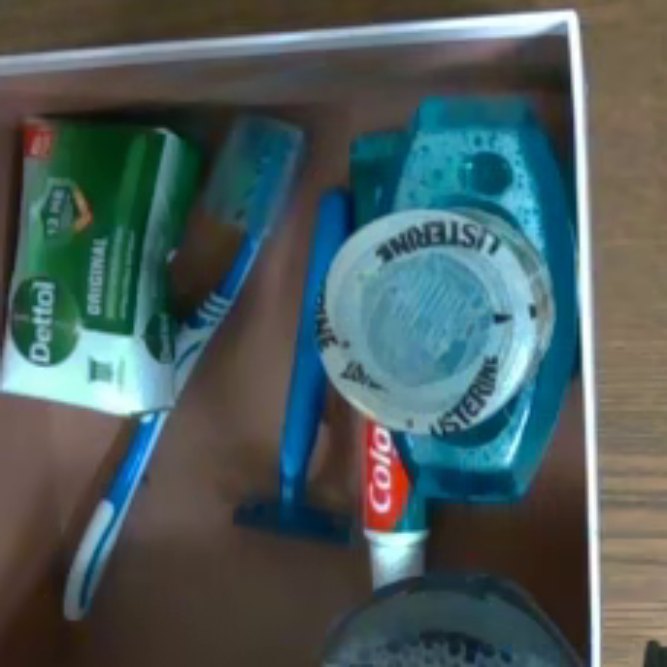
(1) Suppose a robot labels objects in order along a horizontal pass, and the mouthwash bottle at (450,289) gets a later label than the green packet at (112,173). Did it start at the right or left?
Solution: Left
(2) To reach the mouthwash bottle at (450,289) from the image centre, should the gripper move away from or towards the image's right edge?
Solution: Towards
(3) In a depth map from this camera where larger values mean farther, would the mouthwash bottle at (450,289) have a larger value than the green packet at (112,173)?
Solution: No
